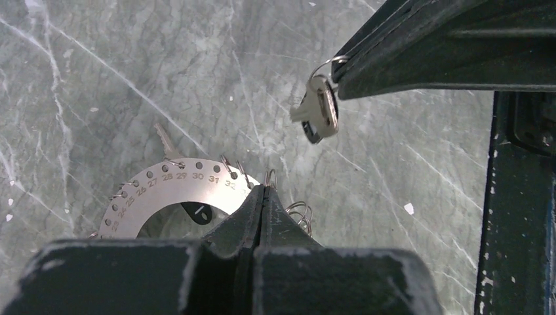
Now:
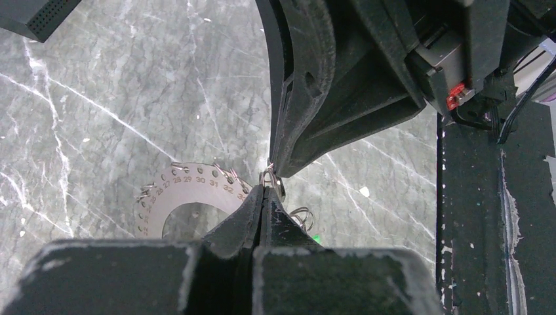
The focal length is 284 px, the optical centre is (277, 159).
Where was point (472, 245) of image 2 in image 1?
[513, 279]
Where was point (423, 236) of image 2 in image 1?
[464, 264]
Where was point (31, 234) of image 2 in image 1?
[20, 219]
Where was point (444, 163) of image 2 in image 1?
[493, 186]
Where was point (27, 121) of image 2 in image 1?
[20, 75]
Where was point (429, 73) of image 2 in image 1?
moved
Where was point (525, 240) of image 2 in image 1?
out of view
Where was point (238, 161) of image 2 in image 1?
[275, 158]
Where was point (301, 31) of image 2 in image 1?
moved
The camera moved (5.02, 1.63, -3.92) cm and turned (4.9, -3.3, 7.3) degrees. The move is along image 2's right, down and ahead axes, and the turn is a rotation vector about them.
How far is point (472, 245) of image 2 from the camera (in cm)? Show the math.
Same point in image 1: (513, 279)
Lens distortion: small
With the camera's turn undone = (513, 279) rotated by (-4.9, 3.3, -7.3) degrees = (569, 281)
Disparity in x = 569 - 472 = 97 px
Pixels from centre = 569 - 277 = 292 px
Depth = (focal length * move right - pixels from centre * move ahead) / disparity = (284 * 5.02 - 292 * (-3.92)) / 97 = (1425.68 - (-1144.64)) / 97 = 2570.32 / 97 = 26.5 cm
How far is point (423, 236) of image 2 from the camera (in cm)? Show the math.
Same point in image 1: (464, 264)
Lens distortion: small
With the camera's turn undone = (464, 264) rotated by (-4.9, 3.3, -7.3) degrees = (510, 270)
Disparity in x = 510 - 423 = 87 px
Pixels from centre = 510 - 277 = 233 px
Depth = (focal length * move right - pixels from centre * move ahead) / disparity = (284 * 5.02 - 233 * (-3.92)) / 87 = (1425.68 - (-913.36)) / 87 = 2339.04 / 87 = 26.9 cm
